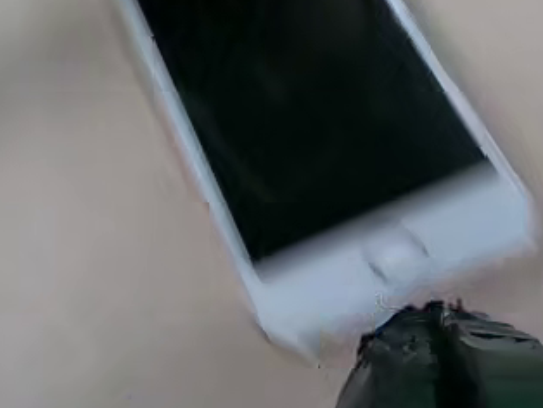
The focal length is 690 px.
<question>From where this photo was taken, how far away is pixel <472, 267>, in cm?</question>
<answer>12.7 cm.</answer>
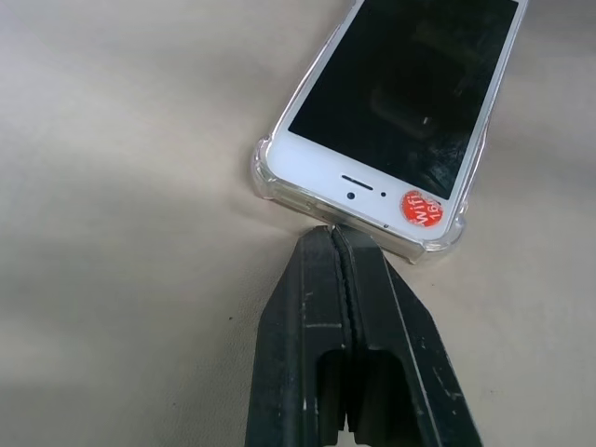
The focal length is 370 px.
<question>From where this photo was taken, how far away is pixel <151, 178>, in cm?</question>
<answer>10.4 cm.</answer>
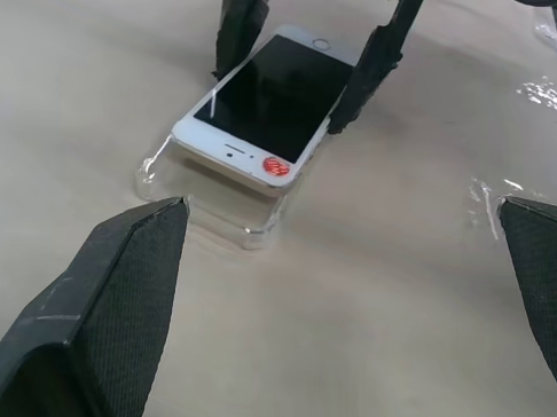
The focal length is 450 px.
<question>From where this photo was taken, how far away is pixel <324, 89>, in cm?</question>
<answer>22.1 cm.</answer>
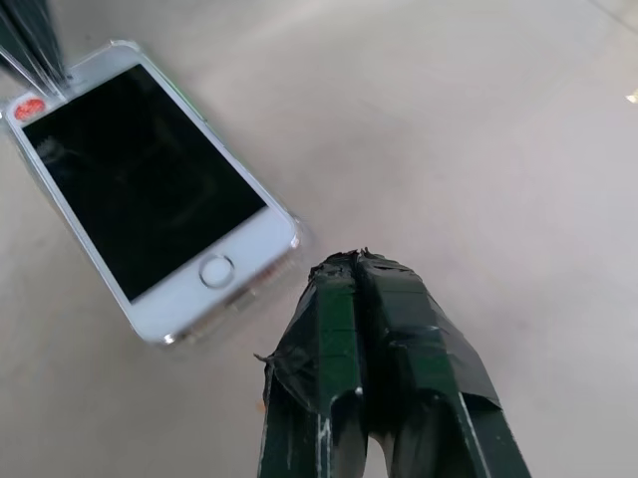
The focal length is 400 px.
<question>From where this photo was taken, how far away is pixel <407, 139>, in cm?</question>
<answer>14.8 cm.</answer>
